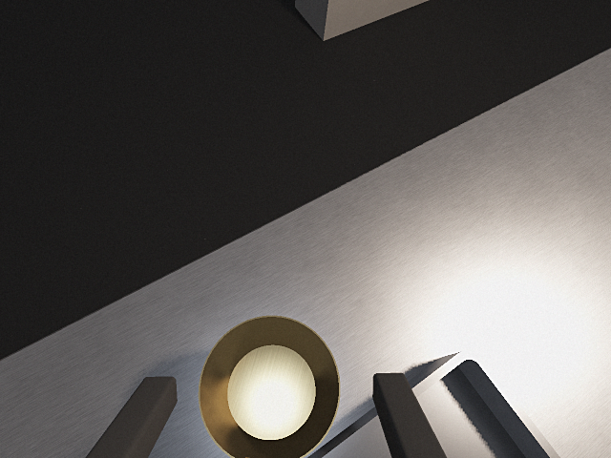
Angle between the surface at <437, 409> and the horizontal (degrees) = 0
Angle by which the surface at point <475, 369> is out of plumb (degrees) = 1
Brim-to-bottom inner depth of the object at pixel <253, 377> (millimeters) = 105
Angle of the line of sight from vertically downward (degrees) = 24
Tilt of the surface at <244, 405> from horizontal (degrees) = 0
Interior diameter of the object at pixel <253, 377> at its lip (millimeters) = 97
